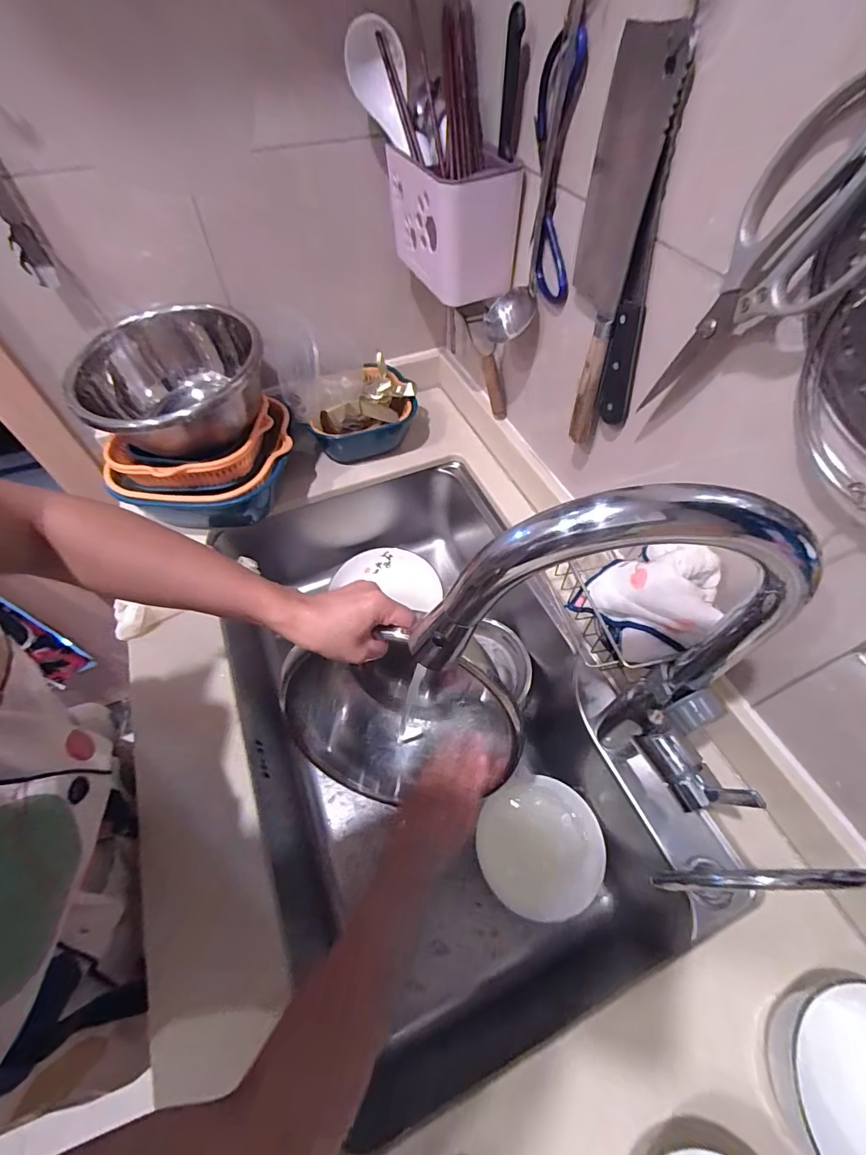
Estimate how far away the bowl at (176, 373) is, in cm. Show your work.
Opposite edges: (65, 382), (262, 382)
Actual size ≈ 25.0 cm
Size in the image = 262 - 65 = 197 px
Focal length ≈ 450 px
Distance = focal length * actual size / size in the image = 450 * 25.0 / 197 = 57.1 cm
